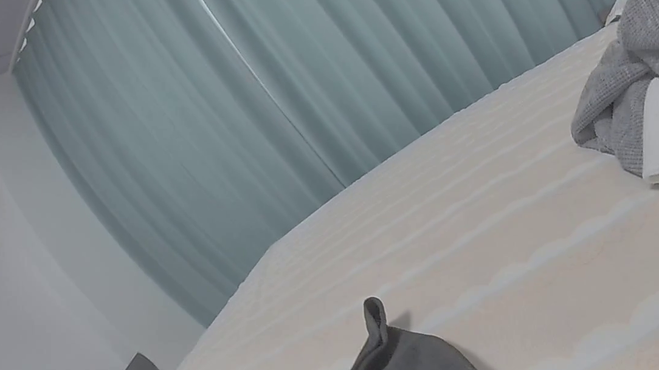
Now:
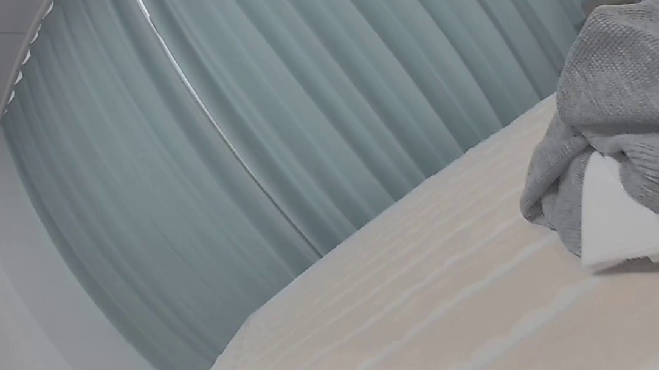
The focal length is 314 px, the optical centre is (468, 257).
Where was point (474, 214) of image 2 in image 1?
[517, 141]
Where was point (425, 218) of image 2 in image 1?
[461, 146]
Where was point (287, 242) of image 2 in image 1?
[314, 172]
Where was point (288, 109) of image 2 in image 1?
[316, 39]
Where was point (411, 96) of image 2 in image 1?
[444, 30]
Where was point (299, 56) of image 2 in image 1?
out of view
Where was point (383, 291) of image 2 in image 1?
[423, 210]
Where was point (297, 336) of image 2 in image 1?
[329, 256]
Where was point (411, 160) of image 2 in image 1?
[441, 95]
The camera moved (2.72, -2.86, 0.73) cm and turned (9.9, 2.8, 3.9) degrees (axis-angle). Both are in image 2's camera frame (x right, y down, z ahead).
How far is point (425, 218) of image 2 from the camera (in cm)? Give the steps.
Same point in image 1: (461, 146)
Lens distortion: small
With the camera's turn undone = (461, 146) rotated by (-9.9, -2.8, -3.9) degrees = (441, 205)
Shift in x = 441 − 425 = 16 px
Pixels from centre = 441 − 468 = -27 px
Depth = (focal length × move right − pixels from centre × move ahead) / shift = (314 × 2.72 − (-27) × 0.73) / 16 = (854.08 − (-19.71)) / 16 = 873.79 / 16 = 54.6 cm
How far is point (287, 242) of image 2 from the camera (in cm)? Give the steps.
Same point in image 1: (314, 172)
Lens distortion: too large to triangulate
Estimated depth ≈ 132.5 cm
